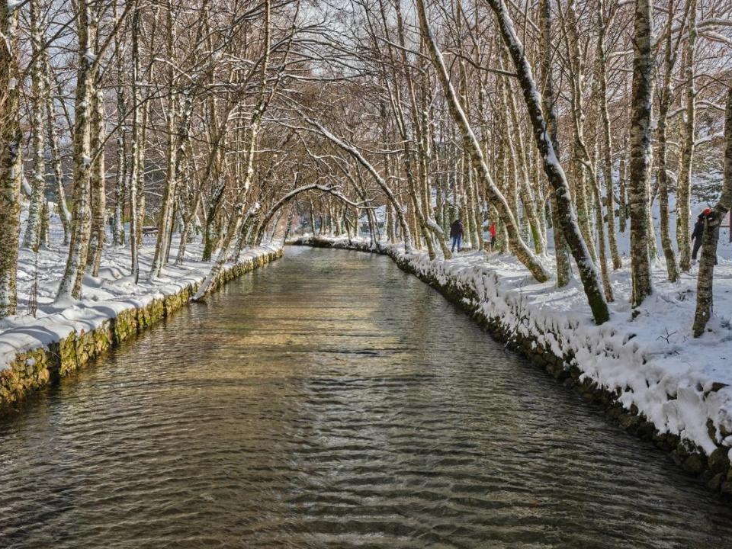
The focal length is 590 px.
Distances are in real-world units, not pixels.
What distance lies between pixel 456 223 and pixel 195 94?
20245 mm

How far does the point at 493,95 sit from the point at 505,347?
2237 centimetres

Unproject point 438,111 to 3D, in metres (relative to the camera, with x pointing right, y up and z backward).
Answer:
(3.96, 9.07, -33.18)

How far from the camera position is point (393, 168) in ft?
118

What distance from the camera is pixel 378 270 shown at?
88.3 ft

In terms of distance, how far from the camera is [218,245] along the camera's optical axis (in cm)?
2896

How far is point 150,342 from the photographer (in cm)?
1083

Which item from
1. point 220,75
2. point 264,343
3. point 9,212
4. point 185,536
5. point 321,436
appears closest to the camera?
point 185,536

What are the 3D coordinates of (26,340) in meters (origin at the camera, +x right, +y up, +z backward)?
(-4.32, -0.84, -7.18)

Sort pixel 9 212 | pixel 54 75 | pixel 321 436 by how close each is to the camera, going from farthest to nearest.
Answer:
pixel 54 75
pixel 9 212
pixel 321 436

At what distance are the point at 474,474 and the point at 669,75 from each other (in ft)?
30.2

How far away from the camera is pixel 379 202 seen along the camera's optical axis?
67680mm

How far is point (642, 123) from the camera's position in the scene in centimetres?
778

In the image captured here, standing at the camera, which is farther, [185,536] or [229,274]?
[229,274]

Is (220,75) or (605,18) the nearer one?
(605,18)

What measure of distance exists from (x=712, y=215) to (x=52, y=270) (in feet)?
49.5

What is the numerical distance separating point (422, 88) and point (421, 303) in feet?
27.4

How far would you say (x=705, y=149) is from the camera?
2487 centimetres

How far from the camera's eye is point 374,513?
454 cm

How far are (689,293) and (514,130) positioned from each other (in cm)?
904

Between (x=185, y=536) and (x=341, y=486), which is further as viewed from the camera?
(x=341, y=486)

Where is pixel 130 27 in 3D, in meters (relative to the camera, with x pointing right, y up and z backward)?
(-6.34, 6.65, -15.37)

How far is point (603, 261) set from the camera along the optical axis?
9842mm
